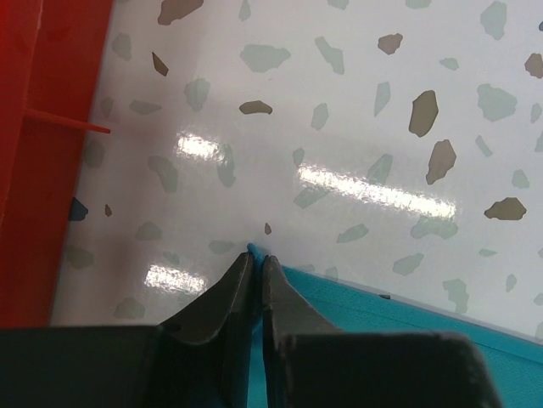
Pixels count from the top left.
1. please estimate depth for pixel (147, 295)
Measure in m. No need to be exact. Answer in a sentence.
The camera sees pixel (147, 295) at a depth of 0.15 metres.
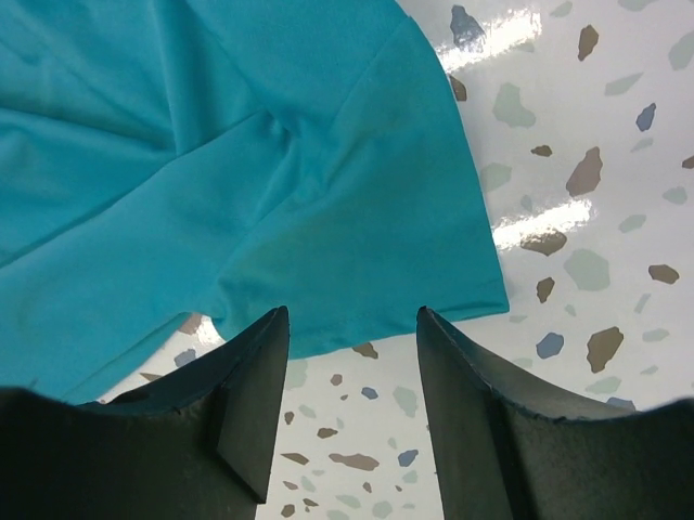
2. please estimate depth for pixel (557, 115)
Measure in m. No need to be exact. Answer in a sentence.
The camera sees pixel (557, 115) at a depth of 0.19 metres.
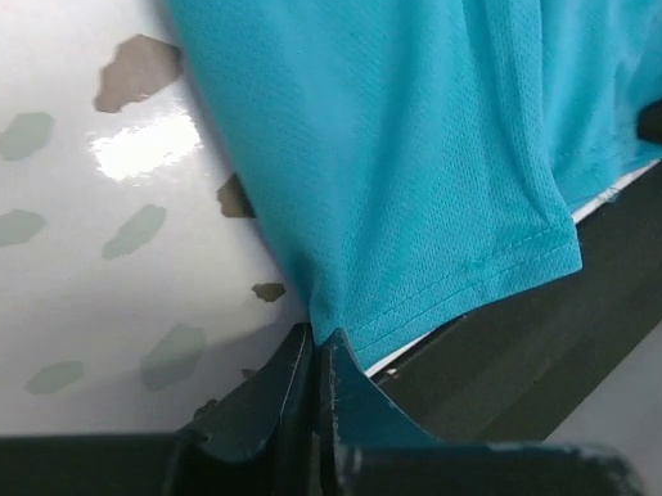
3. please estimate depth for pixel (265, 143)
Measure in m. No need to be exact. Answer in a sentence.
The camera sees pixel (265, 143) at a depth of 0.12 metres.
